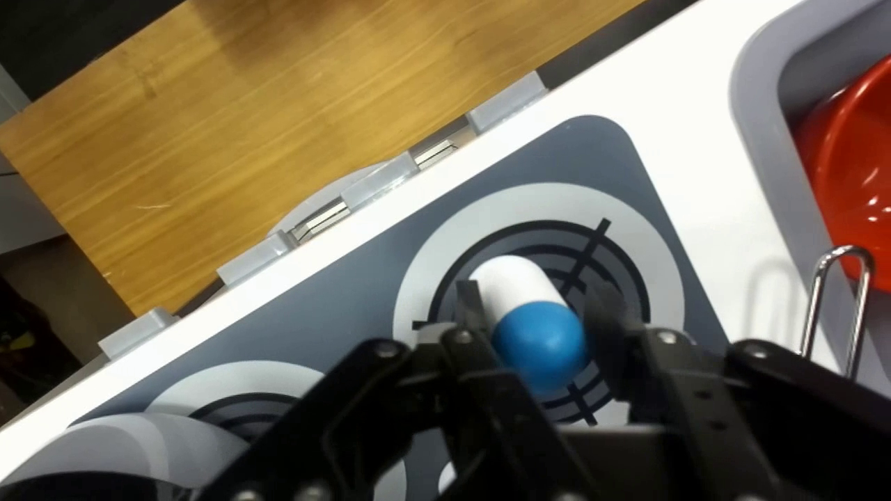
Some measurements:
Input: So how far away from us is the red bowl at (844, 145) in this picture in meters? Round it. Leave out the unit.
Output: 0.25
